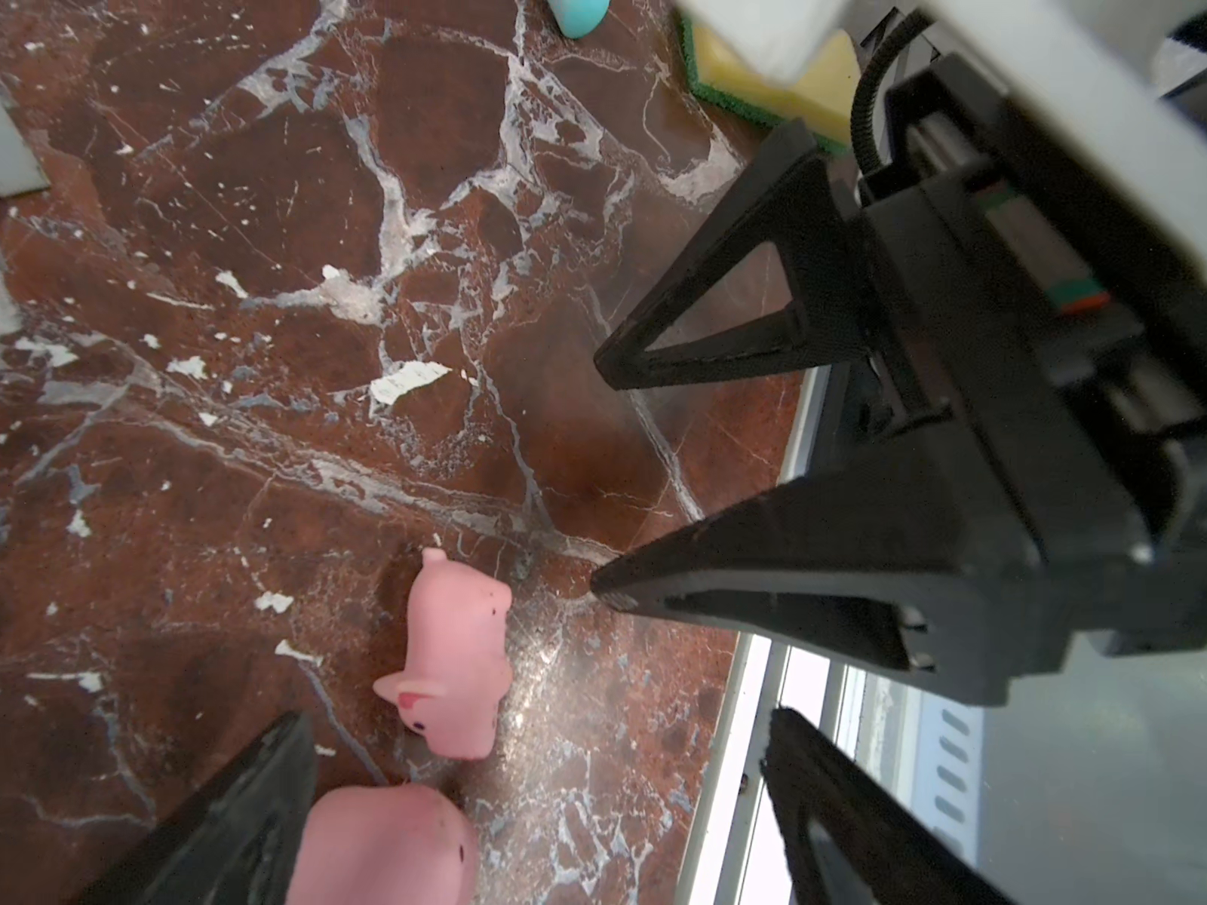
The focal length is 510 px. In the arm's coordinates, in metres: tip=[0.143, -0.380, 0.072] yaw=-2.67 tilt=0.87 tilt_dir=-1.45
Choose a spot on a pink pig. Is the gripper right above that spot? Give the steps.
Pink pig: pixel (454, 680)
Going straight down, the gripper lands at: (480, 719)
Error right in the picture ≈ -0.007 m
Error up in the picture ≈ 0.008 m
Picture right, in the arm's axes = (cos(yaw), sin(yaw)) = (cos(-2.67), sin(-2.67)) = (-0.891, -0.454)
Picture up, in the arm's axes = (-sin(yaw), cos(yaw)) = (0.454, -0.891)
Move = error right · picture right + error up · picture up = -0.007 · (-0.891, -0.454) + 0.008 · (0.454, -0.891) = (0.010, -0.004) m
Target = tip + move = (0.143, -0.380) + (0.010, -0.004) = (0.153, -0.384) m
Length of the move = √(0.010² + (-0.004)²) = 0.011 m
Lined up (within 0.02 m)? 0.011 < 0.02, so yes
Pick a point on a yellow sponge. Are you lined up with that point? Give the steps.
Yellow sponge: pixel (705, 58)
Going straight down, the gripper lands at: (480, 719)
Error right in the picture ≈ 0.113 m
Error up in the picture ≈ 0.280 m
Picture right, in the arm's axes = (cos(yaw), sin(yaw)) = (cos(-2.67), sin(-2.67)) = (-0.891, -0.454)
Picture up, in the arm's axes = (-sin(yaw), cos(yaw)) = (0.454, -0.891)
Move = error right · picture right + error up · picture up = 0.113 · (-0.891, -0.454) + 0.280 · (0.454, -0.891) = (0.026, -0.301) m
Target = tip + move = (0.143, -0.380) + (0.026, -0.301) = (0.169, -0.681) m
Length of the move = √(0.026² + (-0.301)²) = 0.302 m
Lined up (within 0.02 m)? 0.302 ≥ 0.02, so no
